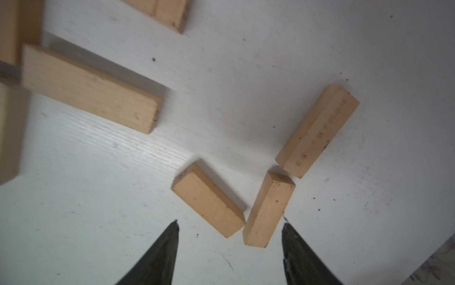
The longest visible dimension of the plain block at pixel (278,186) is 76 mm.
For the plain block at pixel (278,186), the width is 28 mm.
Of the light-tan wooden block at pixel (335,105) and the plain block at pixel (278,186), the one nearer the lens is the light-tan wooden block.
